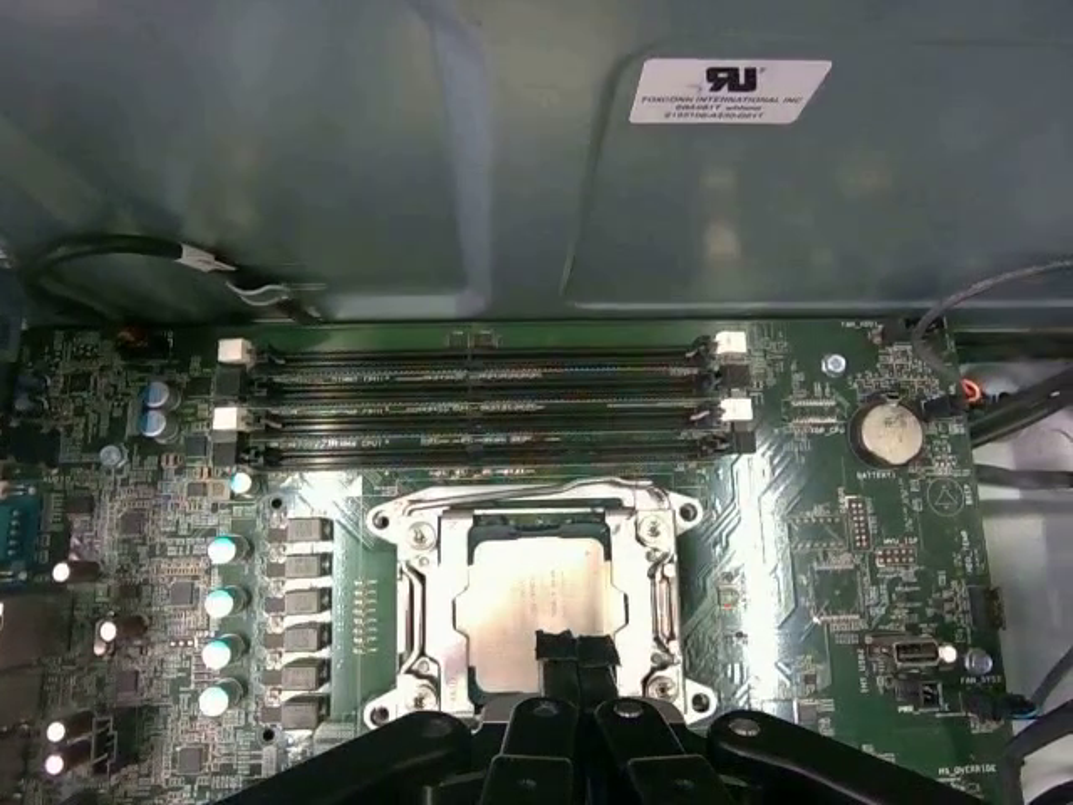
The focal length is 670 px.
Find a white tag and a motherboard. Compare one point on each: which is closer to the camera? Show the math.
White tag: at (679, 91), depth ≈ 11.1 cm
Motherboard: at (207, 633), depth ≈ 19.6 cm
Compare the depths: 11.1 < 19.6
Answer: white tag
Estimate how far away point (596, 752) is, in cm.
10.7
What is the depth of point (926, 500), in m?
0.214
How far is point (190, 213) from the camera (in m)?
0.153
